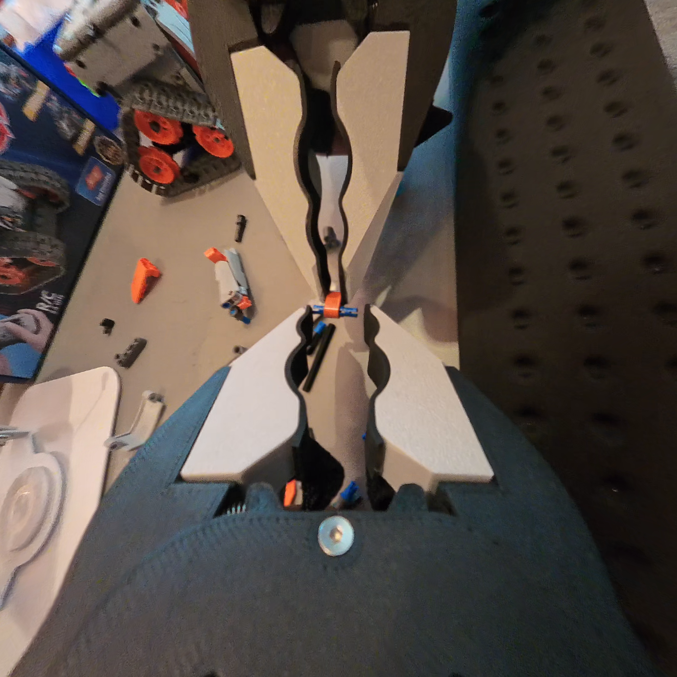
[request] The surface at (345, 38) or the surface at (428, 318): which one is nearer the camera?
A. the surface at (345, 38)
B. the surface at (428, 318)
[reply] A.
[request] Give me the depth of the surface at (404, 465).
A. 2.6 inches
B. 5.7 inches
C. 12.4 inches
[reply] A.
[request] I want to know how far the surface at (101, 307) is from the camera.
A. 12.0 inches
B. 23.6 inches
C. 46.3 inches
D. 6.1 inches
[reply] A.
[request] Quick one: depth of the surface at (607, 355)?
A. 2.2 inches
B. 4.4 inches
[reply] B.
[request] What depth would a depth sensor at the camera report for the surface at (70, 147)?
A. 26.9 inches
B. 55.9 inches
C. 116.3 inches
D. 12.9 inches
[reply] D.
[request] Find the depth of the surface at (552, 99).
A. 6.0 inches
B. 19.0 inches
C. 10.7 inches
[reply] A.
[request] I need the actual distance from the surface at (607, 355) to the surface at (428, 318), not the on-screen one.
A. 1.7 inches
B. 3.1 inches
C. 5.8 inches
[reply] B.
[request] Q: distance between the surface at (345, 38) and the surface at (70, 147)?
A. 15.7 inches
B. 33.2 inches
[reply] A.
